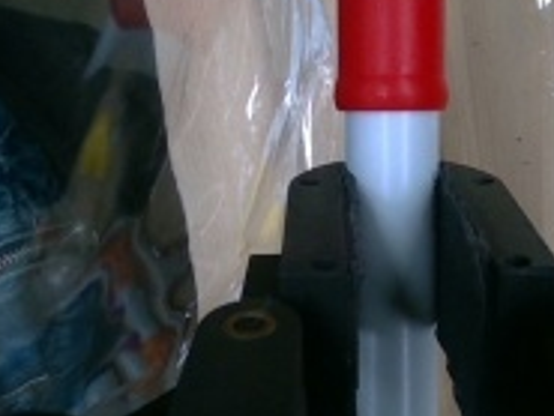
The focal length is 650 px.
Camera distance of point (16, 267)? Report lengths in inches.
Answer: 11.2
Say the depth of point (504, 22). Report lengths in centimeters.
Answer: 21.2
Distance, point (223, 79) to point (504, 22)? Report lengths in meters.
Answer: 0.099
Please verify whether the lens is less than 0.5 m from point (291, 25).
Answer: Yes.
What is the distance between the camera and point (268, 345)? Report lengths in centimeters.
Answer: 6.9
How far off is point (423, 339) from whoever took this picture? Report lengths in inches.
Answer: 4.1
